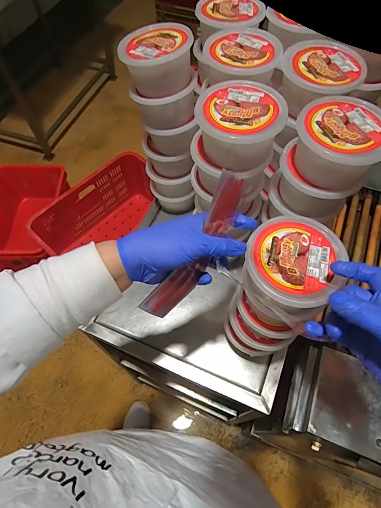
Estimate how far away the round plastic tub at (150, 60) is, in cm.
51.7
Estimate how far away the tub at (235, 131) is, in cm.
44.0
